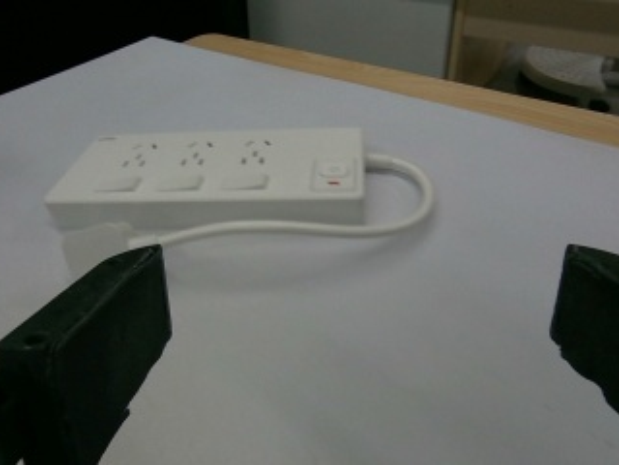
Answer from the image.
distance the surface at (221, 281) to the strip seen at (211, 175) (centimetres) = 8
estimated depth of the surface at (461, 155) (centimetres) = 32
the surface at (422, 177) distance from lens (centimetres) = 28
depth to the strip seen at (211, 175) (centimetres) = 28
